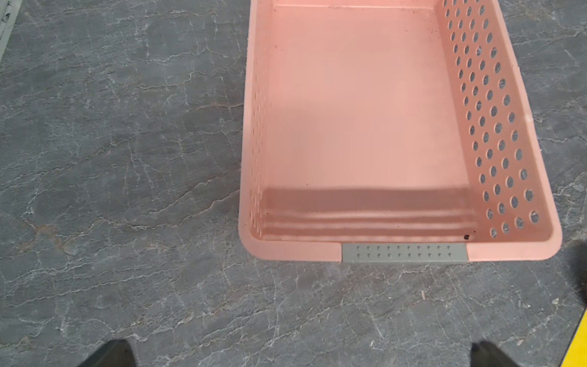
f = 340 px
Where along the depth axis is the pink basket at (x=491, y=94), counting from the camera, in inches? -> In this image, the depth of the pink basket at (x=491, y=94) is roughly 11.5 inches.
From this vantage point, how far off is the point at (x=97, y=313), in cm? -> The depth of the point at (x=97, y=313) is 28.1 centimeters.
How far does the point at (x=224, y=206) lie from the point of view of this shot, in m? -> The estimated depth of the point at (x=224, y=206) from the camera is 0.311 meters.
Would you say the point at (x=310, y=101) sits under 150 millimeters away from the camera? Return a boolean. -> False
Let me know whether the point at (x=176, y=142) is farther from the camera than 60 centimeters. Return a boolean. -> False
